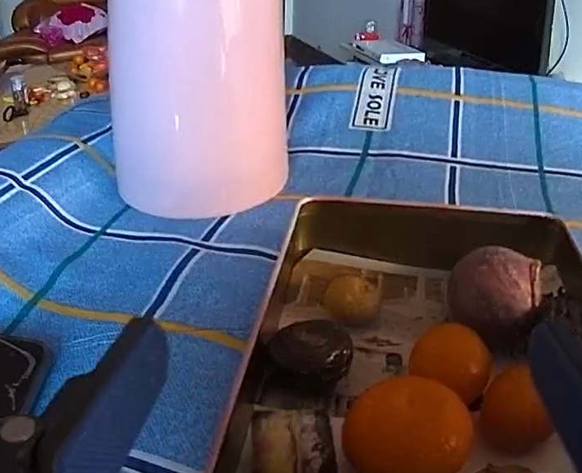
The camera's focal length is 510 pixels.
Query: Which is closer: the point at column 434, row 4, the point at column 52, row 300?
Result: The point at column 52, row 300
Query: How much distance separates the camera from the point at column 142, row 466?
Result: 182 mm
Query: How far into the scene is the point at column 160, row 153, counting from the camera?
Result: 331 mm
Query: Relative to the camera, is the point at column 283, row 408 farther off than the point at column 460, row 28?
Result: No
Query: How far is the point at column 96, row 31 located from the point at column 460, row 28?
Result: 2332 mm
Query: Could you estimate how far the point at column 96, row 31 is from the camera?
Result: 2958 mm
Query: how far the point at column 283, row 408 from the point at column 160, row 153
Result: 197 mm
